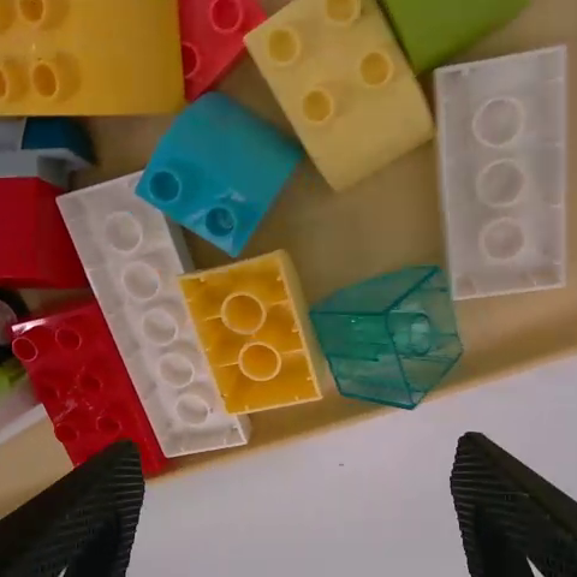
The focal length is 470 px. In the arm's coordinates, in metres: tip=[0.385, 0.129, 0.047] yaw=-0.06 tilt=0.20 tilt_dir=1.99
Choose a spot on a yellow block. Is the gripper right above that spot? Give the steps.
Yellow block: at (52, 57)
Where the gripper would land: (313, 361)
Gap right in the picture ≈ -0.062 m
Gap up in the picture ≈ 0.084 m
Picture right, in the arm's axes = (cos(yaw), sin(yaw)) = (cos(-0.06), sin(-0.06)) = (0.998, -0.060)
Picture up, in the arm's axes = (-sin(yaw), cos(yaw)) = (0.060, 0.998)
Move = gap right × picture right + gap up × picture up = -0.062 × (0.998, -0.060) + 0.084 × (0.060, 0.998) = (-0.057, 0.088) m
Target = tip + move = (0.385, 0.129) + (-0.057, 0.088) = (0.328, 0.217) m
Length of the move = √((-0.057)² + 0.088²) = 0.105 m
Lined up (within 0.02 m)? 0.105 ≥ 0.02, so no
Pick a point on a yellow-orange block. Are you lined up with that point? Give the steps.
Yellow-orange block: at (247, 307)
Where the gripper would land: (313, 361)
Gap right in the picture ≈ -0.019 m
Gap up in the picture ≈ 0.017 m
Picture right, in the arm's axes = (cos(yaw), sin(yaw)) = (cos(-0.06), sin(-0.06)) = (0.998, -0.060)
Picture up, in the arm's axes = (-sin(yaw), cos(yaw)) = (0.060, 0.998)
Move = gap right × picture right + gap up × picture up = -0.019 × (0.998, -0.060) + 0.017 × (0.060, 0.998) = (-0.018, 0.018) m
Target = tip + move = (0.385, 0.129) + (-0.018, 0.018) = (0.367, 0.147) m
Length of the move = √((-0.018)² + 0.018²) = 0.025 m
Lined up (within 0.02 m)? 0.025 ≥ 0.02, so no
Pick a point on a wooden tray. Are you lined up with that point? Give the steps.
Wooden tray: at (378, 227)
Where the gripper would land: (313, 361)
Gap right in the picture ≈ 0.020 m
Gap up in the picture ≈ 0.038 m
Picture right, in the arm's axes = (cos(yaw), sin(yaw)) = (cos(-0.06), sin(-0.06)) = (0.998, -0.060)
Picture up, in the arm's axes = (-sin(yaw), cos(yaw)) = (0.060, 0.998)
Move = gap right × picture right + gap up × picture up = 0.020 × (0.998, -0.060) + 0.038 × (0.060, 0.998) = (0.022, 0.037) m
Target = tip + move = (0.385, 0.129) + (0.022, 0.037) = (0.407, 0.166) m
Length of the move = √(0.022² + 0.037²) = 0.043 m
Lined up (within 0.02 m)? 0.043 ≥ 0.02, so no
